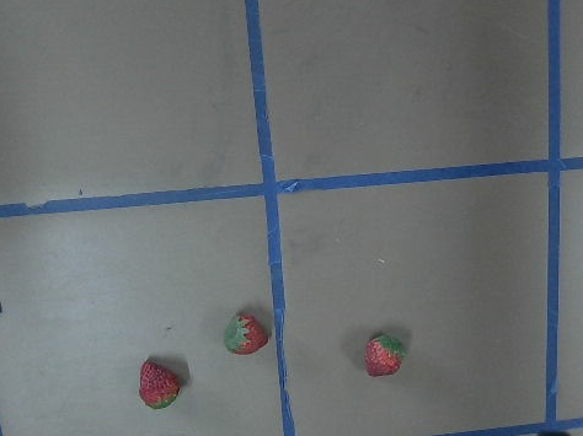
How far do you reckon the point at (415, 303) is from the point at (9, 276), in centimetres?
32.8

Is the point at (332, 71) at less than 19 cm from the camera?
No

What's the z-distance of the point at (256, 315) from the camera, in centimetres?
47.2

